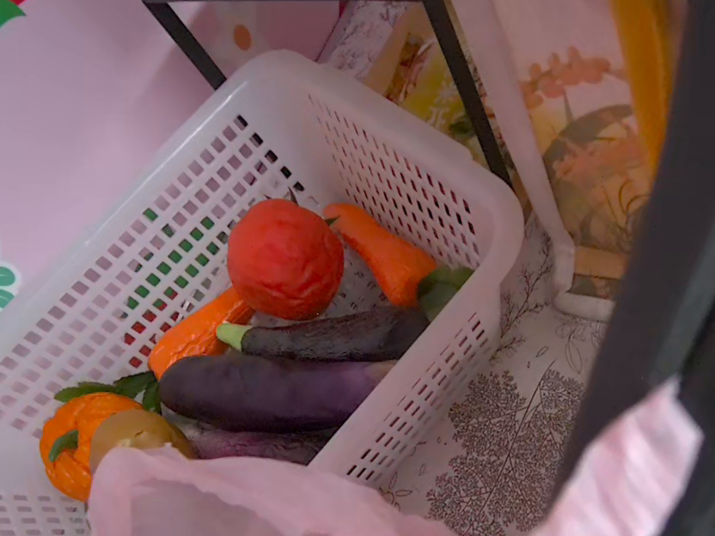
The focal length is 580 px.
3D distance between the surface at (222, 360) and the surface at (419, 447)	13.7 cm.
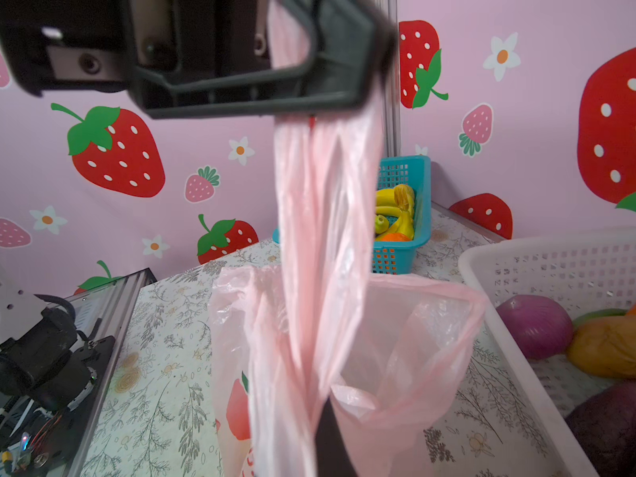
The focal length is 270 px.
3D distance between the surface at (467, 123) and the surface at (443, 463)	53.0 cm.
